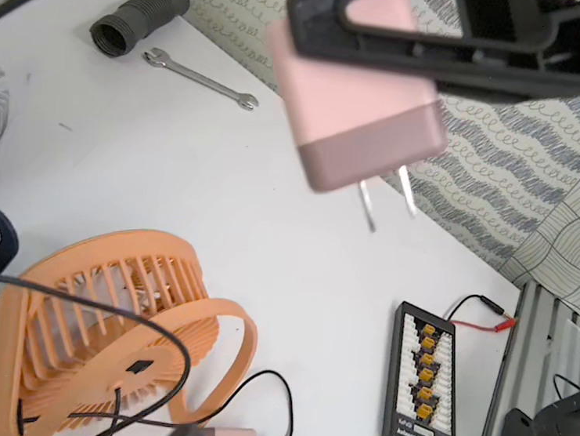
<question>Can you tell me whether pixel (550, 282) or the orange fan at (102, 337) is closer to the camera? Tell me briefly.</question>
<answer>The nearer one is the orange fan at (102, 337).</answer>
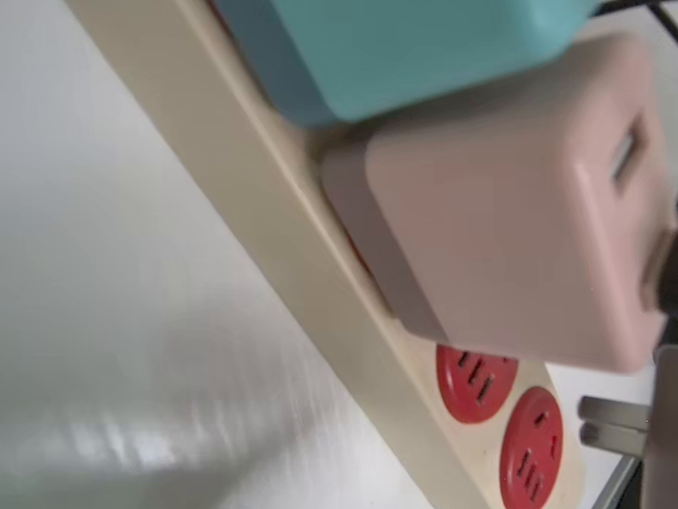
<question>Can you tell me whether pixel (133, 436) or the end socket at (533, 451) is closer to the camera? Tell me briefly.</question>
<answer>The nearer one is pixel (133, 436).</answer>
